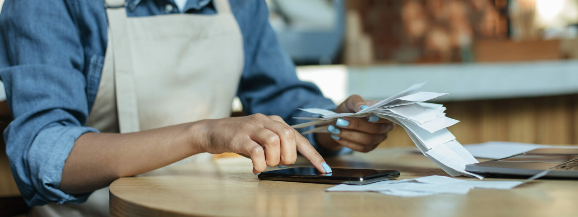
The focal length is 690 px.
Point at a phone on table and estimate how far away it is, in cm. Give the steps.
Location: (330, 176)
Endpoints: (258, 175), (398, 176)
Apparent span = √((398 - 258)² + (176 - 175)²) = 140 px
Real span ≈ 14.0 cm
Depth = focal length · real span / apparent span = 690 · 14.0 / 140 = 69.0 cm
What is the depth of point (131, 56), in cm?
95.9
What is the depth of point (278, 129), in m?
0.707
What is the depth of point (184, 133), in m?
0.762
